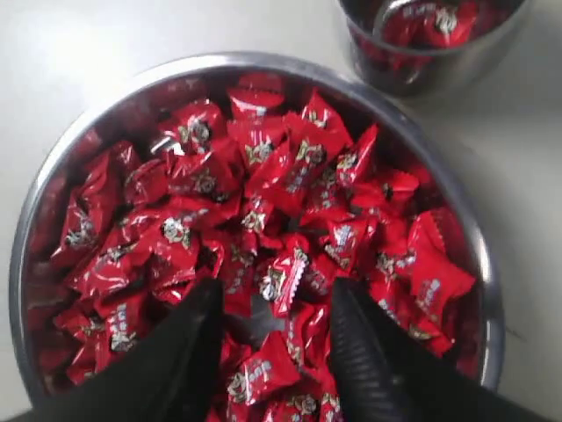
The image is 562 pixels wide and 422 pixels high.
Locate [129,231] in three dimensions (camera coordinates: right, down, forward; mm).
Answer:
(-76, 20, 220)

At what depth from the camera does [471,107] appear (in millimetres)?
207

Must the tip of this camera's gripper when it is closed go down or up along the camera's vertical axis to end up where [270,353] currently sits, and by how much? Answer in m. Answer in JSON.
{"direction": "down", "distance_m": 0.046}

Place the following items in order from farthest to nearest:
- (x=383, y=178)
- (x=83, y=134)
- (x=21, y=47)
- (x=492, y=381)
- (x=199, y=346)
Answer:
(x=21, y=47), (x=83, y=134), (x=383, y=178), (x=492, y=381), (x=199, y=346)

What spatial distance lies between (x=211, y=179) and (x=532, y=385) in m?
0.174

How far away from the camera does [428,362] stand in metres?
0.076

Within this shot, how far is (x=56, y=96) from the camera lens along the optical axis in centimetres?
26.7

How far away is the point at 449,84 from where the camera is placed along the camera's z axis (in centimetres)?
17.4

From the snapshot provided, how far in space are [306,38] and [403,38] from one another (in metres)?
0.055

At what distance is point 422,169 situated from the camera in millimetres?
181

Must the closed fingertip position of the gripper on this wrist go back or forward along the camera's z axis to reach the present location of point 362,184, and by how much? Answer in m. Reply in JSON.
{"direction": "forward", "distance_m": 0.070}

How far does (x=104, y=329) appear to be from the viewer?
0.219 m

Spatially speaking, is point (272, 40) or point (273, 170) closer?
point (273, 170)

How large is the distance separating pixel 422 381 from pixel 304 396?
0.507 ft

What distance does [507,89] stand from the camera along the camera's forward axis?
0.203 m

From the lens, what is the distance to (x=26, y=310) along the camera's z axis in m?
0.225

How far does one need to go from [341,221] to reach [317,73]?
6.7cm

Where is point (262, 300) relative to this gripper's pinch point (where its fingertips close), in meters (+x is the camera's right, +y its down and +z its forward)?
(-0.008, 0.024, 0.105)

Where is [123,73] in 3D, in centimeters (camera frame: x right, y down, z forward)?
(-9.2, -7.0, 25.6)

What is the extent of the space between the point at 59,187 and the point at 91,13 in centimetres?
11.1

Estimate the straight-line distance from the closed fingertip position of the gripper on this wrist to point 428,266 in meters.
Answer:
0.088

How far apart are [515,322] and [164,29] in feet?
0.775

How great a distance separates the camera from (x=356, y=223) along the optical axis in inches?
7.64

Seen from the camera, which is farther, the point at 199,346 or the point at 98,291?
the point at 98,291

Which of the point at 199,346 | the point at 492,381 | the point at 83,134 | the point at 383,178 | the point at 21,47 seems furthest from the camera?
the point at 21,47

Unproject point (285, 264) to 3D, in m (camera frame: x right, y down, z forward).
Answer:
(0.003, 0.034, 0.206)

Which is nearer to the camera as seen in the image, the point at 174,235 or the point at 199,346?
the point at 199,346
